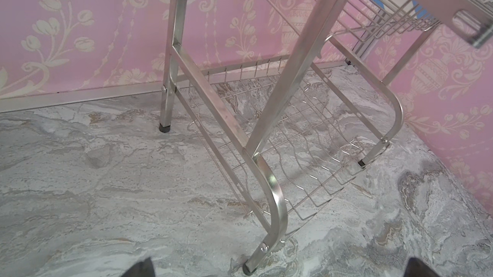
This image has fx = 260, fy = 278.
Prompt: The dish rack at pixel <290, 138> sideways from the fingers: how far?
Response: 2.8 cm to the right

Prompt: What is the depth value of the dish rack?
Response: about 50.0 cm

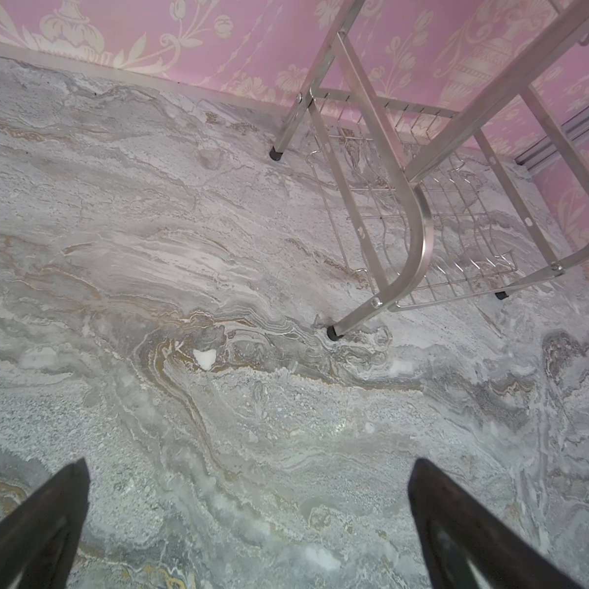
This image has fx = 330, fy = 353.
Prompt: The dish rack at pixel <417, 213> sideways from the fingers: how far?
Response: 12.7 cm to the right

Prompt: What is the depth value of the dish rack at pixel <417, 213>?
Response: about 24.4 cm

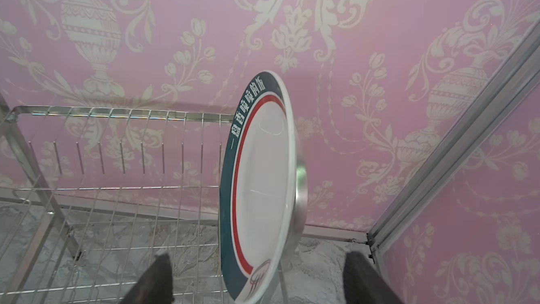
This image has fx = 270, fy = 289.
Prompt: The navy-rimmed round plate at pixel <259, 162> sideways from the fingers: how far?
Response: 0.5 cm to the right

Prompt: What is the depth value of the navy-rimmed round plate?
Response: about 29.4 cm

